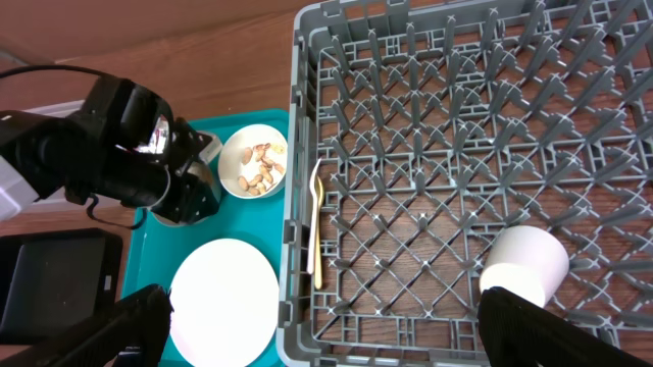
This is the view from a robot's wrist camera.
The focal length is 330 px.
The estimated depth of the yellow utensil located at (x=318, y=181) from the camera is 47.0 centimeters.
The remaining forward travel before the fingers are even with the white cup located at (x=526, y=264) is 17.8 centimeters.
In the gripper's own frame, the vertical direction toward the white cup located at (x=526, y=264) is down.
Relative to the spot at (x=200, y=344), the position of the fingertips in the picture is higher.
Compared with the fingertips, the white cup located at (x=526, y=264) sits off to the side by 19.0 centimeters right.
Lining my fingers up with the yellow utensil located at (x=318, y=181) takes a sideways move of 0.9 centimeters left.
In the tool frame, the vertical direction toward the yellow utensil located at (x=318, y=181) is down.
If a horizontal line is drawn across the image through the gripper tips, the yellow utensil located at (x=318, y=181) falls above it.
